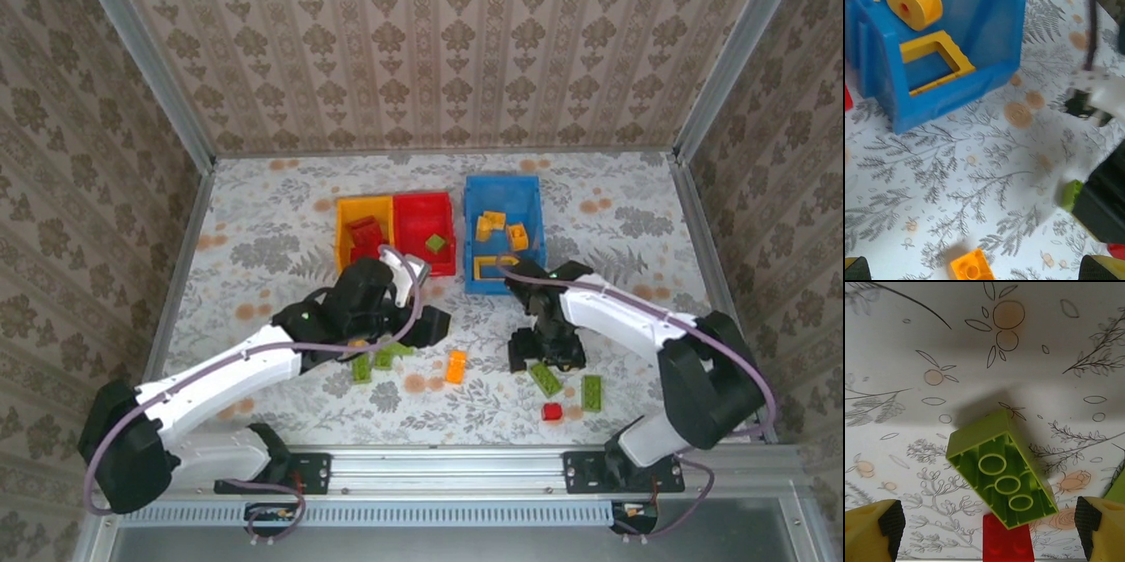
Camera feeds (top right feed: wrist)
Q: How far past the fingertips, in the pointing direction, is the blue bin located at (952, 91)? Reply in plain English.
A: 19.7 centimetres ahead.
Q: How should I move, left or right, to get my gripper in line with the blue bin located at (952, 91)? Reply in plain English.
A: Left, judging by the image.
Q: Up or down in my own frame, to aim at the blue bin located at (952, 91)? Reply in plain English.
A: In the picture, up.
